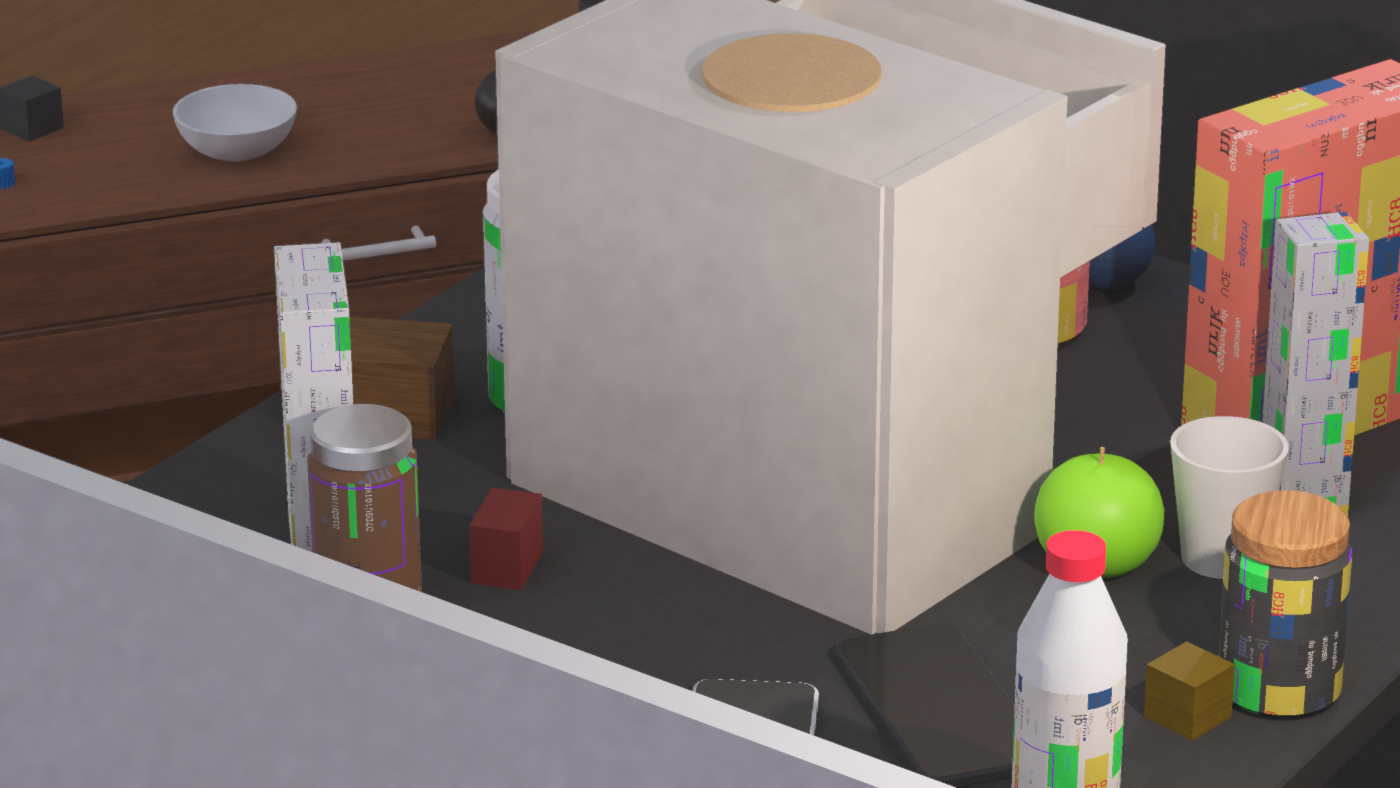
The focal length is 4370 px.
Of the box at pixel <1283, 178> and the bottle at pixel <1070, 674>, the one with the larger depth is the box.
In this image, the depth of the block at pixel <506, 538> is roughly 8.2 ft.
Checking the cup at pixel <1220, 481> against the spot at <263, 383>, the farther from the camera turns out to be the spot at <263, 383>.
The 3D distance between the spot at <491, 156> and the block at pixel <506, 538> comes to 5.4 ft.
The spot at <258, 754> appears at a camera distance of 7.4 ft.
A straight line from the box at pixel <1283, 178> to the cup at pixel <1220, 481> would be 0.6 ft long.
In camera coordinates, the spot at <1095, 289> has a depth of 9.4 ft.
